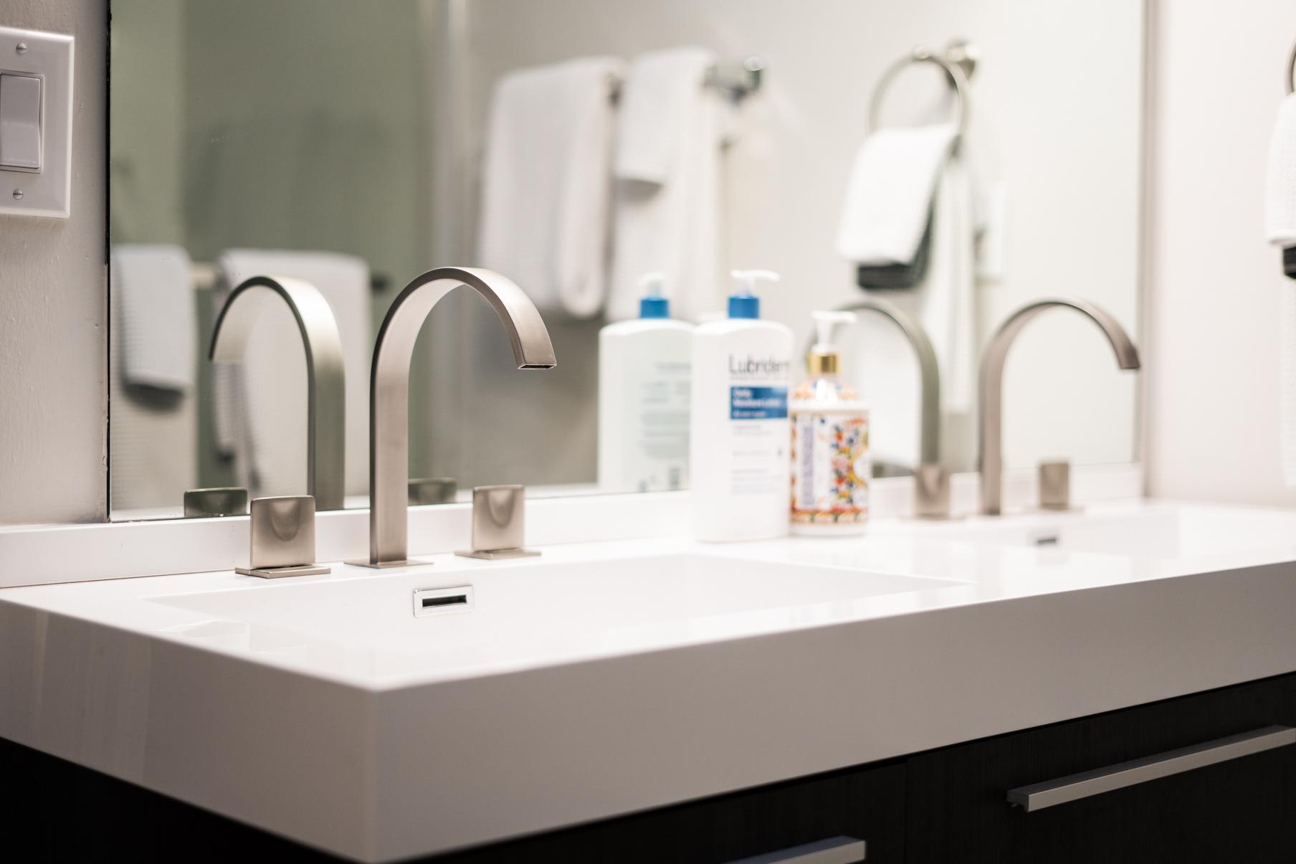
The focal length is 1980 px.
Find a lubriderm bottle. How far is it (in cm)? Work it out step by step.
Location: (742, 421)
Opposite edges: (736, 537), (747, 270)
Size in the image = √((747 − 736)² + (537 − 270)²) = 267 px
Actual size ≈ 20.6 cm
Depth = focal length × actual size / size in the image = 1980 × 20.6 / 267 = 152.8 cm
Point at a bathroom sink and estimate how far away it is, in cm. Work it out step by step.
Location: (524, 611)
Opposite edges: (174, 631), (951, 585)
Size in the image = √((951 − 174)² + (631 − 585)²) = 778 px
Actual size ≈ 52.4 cm
Depth = focal length × actual size / size in the image = 1980 × 52.4 / 778 = 133.4 cm
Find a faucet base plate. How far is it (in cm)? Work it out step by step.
Location: (283, 571)
Opposite edges: (235, 571), (332, 570)
Size in the image = √((332 − 235)² + (571 − 570)²) = 97 px
Actual size ≈ 6.5 cm
Depth = focal length × actual size / size in the image = 1980 × 6.5 / 97 = 132.7 cm
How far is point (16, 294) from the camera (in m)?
1.285
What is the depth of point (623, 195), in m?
1.616
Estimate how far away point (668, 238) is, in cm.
163.9
